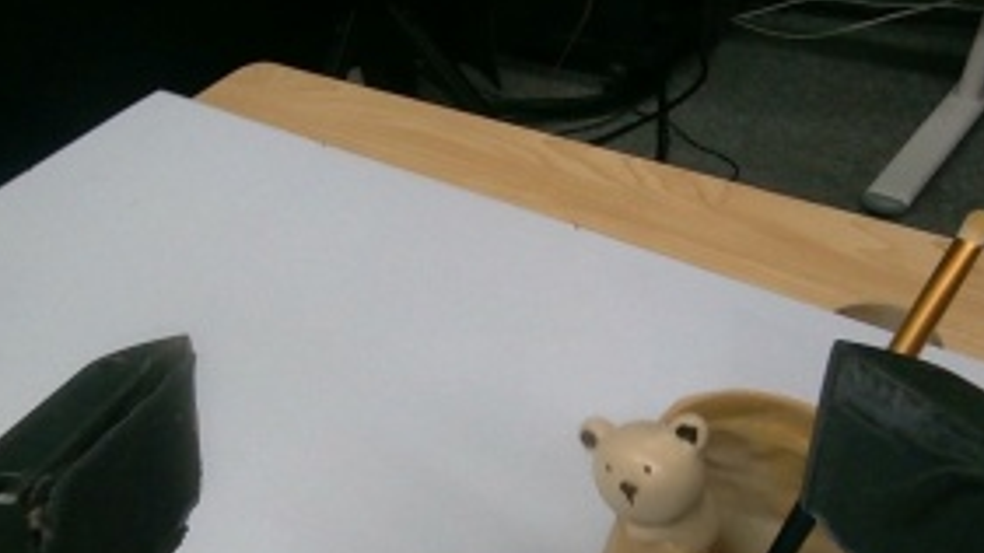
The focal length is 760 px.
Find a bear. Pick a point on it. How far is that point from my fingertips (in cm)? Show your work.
Where the fingertips would meet: pixel (486, 390), depth ≈ 11.2 cm
Bear: pixel (646, 449), depth ≈ 18.9 cm
Ahead = object depth - fingertip depth = 18.9 - 11.2 = 7.7 cm
Right of the fingertips ≈ 4.6 cm
Down from the fingertips ≈ 1.9 cm
Total distance = sqrt(ahead^2 + right^2 + down^2) = sqrt(7.7^2 + 4.6^2 + 1.9^2) = 9.2 cm
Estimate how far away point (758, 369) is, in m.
0.327
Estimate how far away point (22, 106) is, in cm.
113.3
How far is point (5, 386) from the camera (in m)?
0.405
